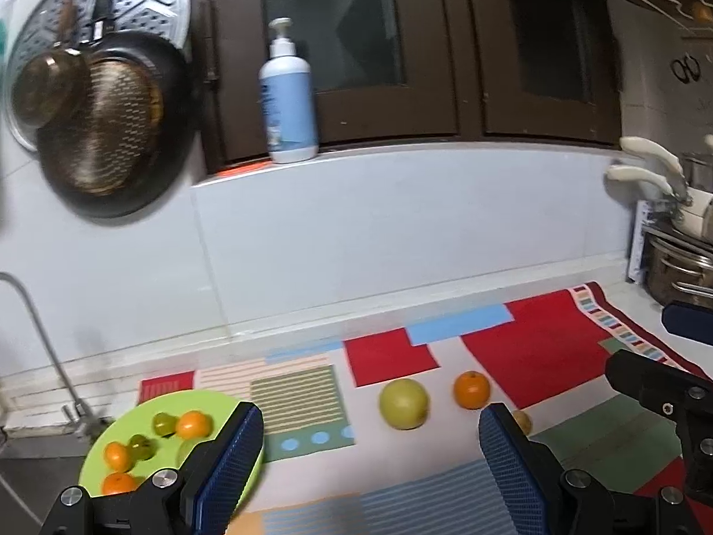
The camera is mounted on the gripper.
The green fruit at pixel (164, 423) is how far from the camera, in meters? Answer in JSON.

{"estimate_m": 0.334}

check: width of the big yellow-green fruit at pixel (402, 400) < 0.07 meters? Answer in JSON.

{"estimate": true}

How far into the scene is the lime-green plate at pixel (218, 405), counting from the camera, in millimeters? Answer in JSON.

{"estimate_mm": 369}

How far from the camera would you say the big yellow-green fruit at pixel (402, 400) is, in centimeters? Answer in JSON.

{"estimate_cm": 32.6}

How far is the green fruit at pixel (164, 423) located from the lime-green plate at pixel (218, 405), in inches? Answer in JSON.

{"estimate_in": 2.7}

